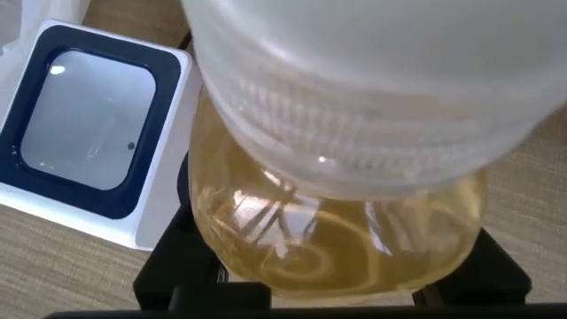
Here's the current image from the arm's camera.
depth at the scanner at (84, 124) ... 147 mm
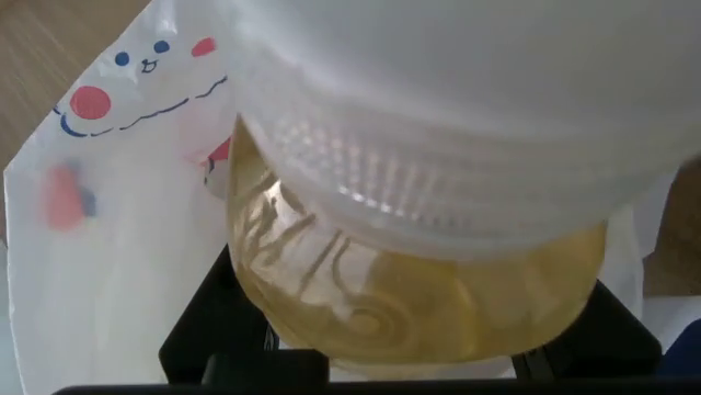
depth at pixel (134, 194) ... 148 mm
